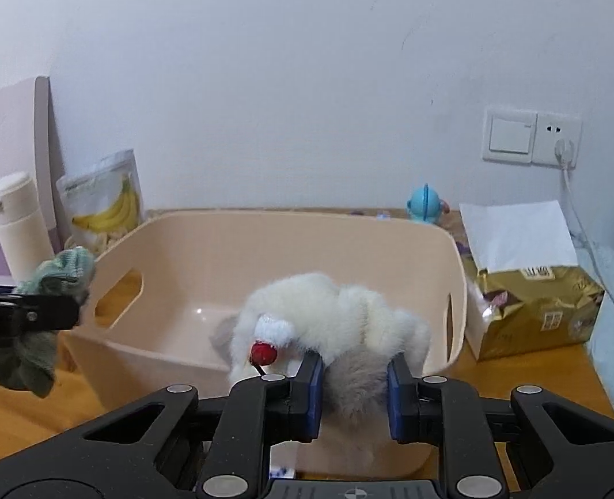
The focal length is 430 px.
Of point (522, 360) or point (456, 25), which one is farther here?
point (456, 25)

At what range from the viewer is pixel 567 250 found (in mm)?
386

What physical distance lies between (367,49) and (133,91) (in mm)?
399

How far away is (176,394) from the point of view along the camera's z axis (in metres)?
0.089

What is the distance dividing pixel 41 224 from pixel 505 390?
1.740 ft

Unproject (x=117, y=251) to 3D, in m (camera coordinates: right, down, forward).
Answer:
(-0.175, 0.001, 0.370)

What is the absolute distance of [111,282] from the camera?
36.0 cm

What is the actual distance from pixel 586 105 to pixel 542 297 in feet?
1.423

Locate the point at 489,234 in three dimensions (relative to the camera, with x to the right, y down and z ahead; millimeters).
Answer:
(183, -16, 405)

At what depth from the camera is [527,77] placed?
569mm

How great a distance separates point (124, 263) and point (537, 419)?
0.375 metres

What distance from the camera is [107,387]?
27.9 centimetres

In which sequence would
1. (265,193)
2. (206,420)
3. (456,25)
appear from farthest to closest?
(265,193) → (456,25) → (206,420)

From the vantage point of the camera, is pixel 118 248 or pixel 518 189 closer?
pixel 118 248

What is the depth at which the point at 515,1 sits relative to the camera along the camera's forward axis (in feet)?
1.692

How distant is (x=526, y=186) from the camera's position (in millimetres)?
652

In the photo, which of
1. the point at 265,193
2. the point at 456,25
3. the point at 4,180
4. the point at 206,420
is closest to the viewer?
the point at 206,420

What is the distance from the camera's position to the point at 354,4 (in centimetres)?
56.3

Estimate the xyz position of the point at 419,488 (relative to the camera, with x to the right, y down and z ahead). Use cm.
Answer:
(1.6, 3.6, 5.5)

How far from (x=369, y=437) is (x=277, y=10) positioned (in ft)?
2.059

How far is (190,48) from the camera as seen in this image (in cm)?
62.5

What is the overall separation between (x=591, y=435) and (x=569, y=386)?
1.066ft
